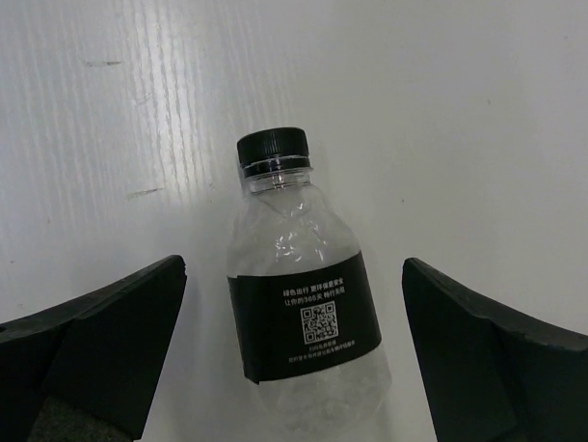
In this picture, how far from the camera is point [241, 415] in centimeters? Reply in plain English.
The camera sees point [241, 415] at a depth of 19.8 centimeters.
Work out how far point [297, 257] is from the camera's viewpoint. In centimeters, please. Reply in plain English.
Point [297, 257] sits 14.3 centimeters from the camera.
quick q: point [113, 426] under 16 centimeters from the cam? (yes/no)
Yes.
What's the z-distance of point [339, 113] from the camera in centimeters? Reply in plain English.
Seen from the camera, point [339, 113] lies at a depth of 20.3 centimeters.
